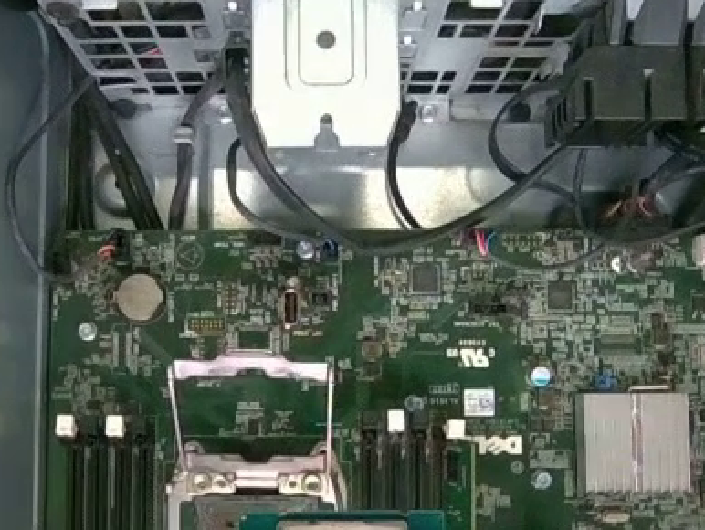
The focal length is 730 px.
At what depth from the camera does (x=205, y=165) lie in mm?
335

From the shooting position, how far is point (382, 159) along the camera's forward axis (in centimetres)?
33.6

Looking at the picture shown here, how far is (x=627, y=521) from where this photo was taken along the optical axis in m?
0.303

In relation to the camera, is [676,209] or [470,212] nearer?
[470,212]

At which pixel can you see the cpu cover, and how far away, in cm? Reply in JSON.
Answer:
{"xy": [251, 366], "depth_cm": 30.6}

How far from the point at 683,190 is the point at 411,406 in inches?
6.17

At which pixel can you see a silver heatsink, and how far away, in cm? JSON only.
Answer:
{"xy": [632, 445], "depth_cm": 30.0}

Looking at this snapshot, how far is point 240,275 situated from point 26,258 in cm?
8.8

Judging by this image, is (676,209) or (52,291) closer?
(52,291)

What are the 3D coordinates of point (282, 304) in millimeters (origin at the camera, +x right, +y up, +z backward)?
(-30, -17, -312)

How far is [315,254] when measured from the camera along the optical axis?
316 millimetres

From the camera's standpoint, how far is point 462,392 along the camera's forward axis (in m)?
0.309

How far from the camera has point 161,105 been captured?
0.339m

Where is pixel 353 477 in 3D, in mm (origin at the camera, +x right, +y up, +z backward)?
(1, -90, -300)

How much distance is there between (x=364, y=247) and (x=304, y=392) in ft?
0.217

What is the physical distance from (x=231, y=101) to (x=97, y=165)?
111mm

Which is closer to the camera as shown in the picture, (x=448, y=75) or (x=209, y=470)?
(x=209, y=470)

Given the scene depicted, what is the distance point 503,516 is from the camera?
0.301 m

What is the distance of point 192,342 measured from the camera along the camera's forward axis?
1.007ft
